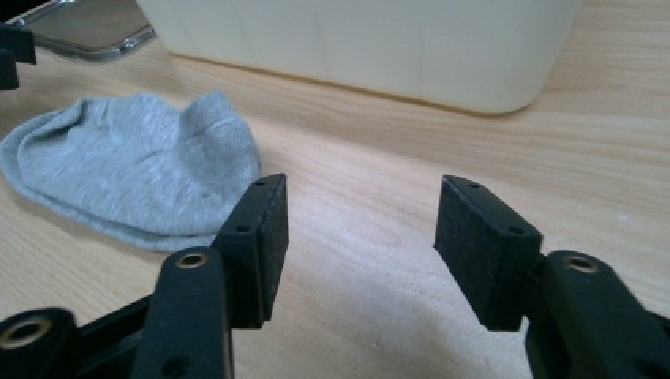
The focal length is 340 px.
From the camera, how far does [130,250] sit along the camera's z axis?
15.6 centimetres

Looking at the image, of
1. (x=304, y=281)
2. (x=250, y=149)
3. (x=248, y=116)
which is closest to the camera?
(x=304, y=281)

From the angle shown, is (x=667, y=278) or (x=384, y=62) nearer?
(x=667, y=278)

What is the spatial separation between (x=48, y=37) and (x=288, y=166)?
0.334m

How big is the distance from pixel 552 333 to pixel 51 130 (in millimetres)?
262

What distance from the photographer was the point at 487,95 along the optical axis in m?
0.165

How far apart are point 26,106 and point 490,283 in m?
0.335

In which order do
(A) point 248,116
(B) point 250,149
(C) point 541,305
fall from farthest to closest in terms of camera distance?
(A) point 248,116 > (B) point 250,149 > (C) point 541,305

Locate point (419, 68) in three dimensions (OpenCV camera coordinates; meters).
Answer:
(0.043, -0.061, 0.172)

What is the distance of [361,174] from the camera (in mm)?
166

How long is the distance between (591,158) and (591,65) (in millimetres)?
77

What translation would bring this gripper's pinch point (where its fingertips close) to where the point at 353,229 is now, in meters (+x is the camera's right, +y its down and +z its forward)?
(-0.001, 0.011, 0.034)

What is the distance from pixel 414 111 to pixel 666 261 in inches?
4.77

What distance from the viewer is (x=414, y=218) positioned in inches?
5.72

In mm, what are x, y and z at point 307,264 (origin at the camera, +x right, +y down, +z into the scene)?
(-11, 30, 139)

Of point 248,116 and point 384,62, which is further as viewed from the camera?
point 248,116

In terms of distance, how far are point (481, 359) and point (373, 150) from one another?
102mm

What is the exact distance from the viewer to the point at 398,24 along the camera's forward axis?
159mm

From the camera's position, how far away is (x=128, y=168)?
0.177 metres

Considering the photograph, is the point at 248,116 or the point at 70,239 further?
the point at 248,116

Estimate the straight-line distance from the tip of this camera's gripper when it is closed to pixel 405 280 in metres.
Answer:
0.037

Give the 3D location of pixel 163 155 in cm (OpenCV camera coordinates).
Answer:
(-8.9, -1.8, 17.8)

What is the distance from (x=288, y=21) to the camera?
0.189 m

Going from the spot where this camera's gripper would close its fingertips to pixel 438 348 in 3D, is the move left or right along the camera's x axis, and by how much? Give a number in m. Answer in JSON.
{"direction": "right", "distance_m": 0.025}

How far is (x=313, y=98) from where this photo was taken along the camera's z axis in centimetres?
21.1

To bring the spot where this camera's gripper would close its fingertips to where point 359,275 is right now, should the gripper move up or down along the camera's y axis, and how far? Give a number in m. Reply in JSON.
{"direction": "down", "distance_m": 0.027}

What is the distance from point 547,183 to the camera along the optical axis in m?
0.147
